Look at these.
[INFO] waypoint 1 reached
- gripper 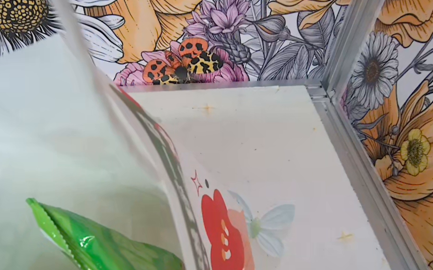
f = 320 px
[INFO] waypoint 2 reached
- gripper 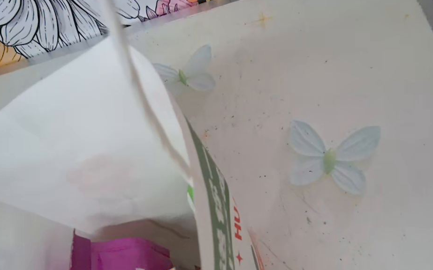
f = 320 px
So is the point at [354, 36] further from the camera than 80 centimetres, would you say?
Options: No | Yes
No
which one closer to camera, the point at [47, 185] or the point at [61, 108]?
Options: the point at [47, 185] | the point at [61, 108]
the point at [61, 108]
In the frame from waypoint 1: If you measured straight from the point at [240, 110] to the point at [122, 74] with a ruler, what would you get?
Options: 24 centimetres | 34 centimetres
24 centimetres
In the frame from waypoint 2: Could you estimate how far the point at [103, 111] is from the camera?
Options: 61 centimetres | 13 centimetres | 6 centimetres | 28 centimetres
13 centimetres
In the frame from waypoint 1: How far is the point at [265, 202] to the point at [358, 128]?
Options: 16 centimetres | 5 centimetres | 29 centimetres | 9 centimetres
29 centimetres
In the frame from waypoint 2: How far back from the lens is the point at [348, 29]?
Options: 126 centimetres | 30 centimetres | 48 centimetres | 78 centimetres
48 centimetres
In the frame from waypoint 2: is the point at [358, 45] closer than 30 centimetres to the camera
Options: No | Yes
No
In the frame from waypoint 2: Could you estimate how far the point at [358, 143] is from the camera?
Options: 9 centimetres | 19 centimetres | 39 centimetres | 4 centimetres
39 centimetres
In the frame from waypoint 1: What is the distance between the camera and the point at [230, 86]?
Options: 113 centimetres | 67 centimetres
67 centimetres
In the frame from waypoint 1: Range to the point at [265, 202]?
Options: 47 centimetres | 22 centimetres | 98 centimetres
47 centimetres
